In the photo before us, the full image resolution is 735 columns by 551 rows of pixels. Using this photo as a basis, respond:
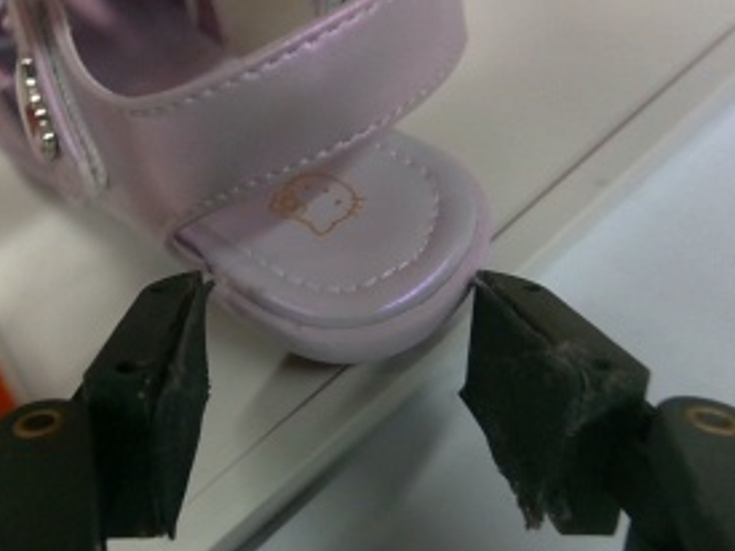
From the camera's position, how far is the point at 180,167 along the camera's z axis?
0.274 ft

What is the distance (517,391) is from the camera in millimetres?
81

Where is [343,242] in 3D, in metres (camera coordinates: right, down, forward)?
(-0.004, -0.006, 0.098)

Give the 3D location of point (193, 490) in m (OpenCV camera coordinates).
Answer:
(-0.034, 0.042, 0.108)

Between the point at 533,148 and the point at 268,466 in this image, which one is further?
the point at 533,148

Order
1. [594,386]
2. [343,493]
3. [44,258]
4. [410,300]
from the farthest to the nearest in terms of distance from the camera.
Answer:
[44,258] → [343,493] → [410,300] → [594,386]

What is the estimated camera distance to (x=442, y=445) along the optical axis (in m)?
0.12

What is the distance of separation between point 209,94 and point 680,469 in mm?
68

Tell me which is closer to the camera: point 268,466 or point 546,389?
point 546,389

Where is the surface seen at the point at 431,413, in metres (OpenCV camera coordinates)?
(0.013, 0.028, 0.123)

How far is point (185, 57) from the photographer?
133 millimetres

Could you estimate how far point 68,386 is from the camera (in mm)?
117

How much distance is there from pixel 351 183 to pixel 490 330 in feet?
0.12

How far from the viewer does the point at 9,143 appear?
128mm

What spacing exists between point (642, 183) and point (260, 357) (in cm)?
9.9

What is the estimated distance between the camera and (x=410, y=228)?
0.321ft

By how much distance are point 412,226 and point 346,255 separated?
0.040 feet

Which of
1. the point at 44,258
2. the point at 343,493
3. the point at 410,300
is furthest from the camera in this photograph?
the point at 44,258

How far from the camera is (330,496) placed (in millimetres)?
116

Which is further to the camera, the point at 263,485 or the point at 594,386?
the point at 263,485

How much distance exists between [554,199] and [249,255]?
2.92 inches

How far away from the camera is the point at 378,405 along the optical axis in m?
0.12

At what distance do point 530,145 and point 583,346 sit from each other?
85 mm
